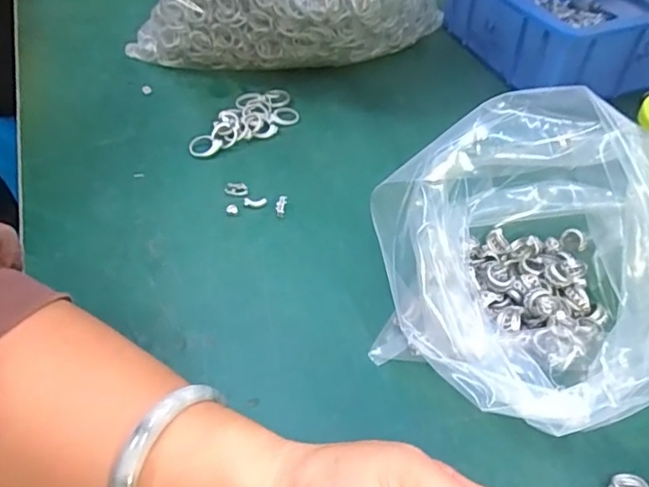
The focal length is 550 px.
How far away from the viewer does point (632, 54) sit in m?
0.479

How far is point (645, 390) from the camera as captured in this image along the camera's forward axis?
0.785 ft

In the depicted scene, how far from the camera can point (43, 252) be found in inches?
14.37

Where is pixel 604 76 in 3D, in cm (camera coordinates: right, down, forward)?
(24.8, -14.8, 47.9)

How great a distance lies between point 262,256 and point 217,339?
0.225 feet

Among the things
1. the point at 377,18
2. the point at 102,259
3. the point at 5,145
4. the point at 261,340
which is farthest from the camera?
the point at 5,145

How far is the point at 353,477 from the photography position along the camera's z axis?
0.190 meters

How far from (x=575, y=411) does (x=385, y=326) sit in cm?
11.4

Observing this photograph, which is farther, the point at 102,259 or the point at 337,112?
the point at 337,112

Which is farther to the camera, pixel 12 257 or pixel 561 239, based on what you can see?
pixel 561 239

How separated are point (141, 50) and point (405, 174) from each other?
367 millimetres

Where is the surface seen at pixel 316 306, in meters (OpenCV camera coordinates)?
(-0.005, 0.039, 0.342)

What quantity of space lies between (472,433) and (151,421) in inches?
6.42

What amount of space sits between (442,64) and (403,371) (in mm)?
355

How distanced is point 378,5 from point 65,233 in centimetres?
29.2

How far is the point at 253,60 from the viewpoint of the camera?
1.646 feet

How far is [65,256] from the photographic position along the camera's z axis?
36.3 centimetres

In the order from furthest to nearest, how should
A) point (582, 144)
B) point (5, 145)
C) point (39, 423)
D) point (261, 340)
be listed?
point (5, 145) → point (261, 340) → point (582, 144) → point (39, 423)

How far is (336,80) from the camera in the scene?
1.721 feet

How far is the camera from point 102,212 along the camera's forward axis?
39.8cm

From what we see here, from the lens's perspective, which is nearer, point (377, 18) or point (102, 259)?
point (102, 259)

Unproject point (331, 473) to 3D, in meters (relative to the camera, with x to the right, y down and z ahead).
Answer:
(0.003, 0.081, 0.194)

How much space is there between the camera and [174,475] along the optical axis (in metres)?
0.214
